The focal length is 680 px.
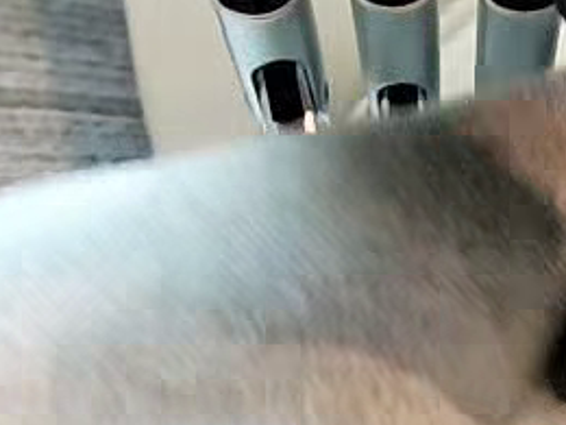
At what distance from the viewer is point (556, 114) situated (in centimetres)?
8.8

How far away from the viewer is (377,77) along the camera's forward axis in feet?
0.510

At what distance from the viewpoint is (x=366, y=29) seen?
0.147 metres

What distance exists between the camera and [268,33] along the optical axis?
5.34 inches

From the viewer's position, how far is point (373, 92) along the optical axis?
15.8 centimetres
